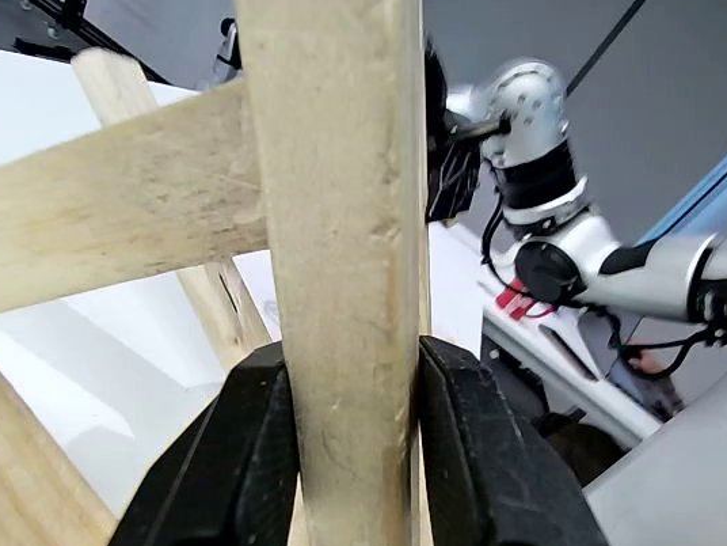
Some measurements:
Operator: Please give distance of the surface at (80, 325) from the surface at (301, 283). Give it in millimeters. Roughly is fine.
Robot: 264 millimetres
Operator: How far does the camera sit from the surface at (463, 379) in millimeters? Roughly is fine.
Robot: 70 millimetres
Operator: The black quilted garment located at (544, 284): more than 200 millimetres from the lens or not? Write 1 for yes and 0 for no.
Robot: Not found
